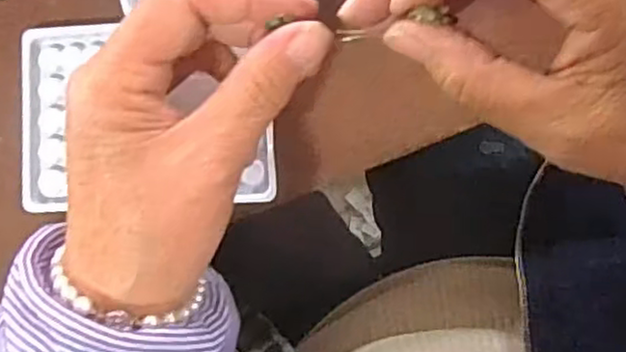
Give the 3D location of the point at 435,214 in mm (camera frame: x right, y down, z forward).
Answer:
(105, 30, 579)

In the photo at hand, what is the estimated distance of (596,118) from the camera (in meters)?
0.198

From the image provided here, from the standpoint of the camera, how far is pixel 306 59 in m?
0.236

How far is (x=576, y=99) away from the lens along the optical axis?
0.648 feet

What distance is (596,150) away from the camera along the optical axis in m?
0.203

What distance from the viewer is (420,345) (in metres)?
0.375

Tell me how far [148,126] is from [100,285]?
2.20 inches

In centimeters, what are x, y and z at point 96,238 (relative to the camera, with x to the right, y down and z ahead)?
(-7.1, 2.0, 23.0)

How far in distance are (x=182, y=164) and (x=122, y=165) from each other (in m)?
0.019

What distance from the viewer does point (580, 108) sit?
198mm

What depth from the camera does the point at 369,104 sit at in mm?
339

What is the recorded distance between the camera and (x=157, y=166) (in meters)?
0.224

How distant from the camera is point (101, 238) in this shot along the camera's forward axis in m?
0.229

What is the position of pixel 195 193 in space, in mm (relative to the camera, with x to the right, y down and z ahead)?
(-39, 5, 228)
